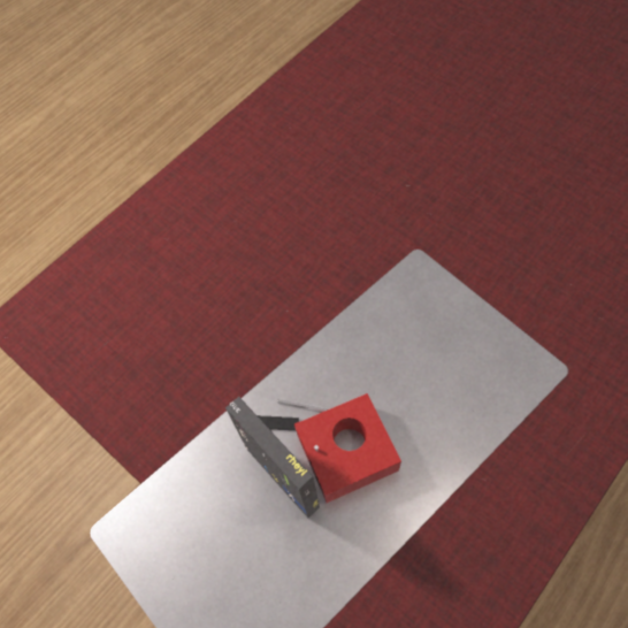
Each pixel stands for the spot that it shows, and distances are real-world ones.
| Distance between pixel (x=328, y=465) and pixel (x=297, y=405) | 113 mm |
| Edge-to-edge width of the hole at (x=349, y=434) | 44 mm |
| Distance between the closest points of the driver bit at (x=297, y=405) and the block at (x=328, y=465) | 12 mm |
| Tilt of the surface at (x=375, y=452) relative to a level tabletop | 0° |
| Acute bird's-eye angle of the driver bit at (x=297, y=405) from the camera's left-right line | 12° |
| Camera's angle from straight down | 28° |
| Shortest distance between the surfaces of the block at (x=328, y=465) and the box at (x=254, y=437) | 10 mm |
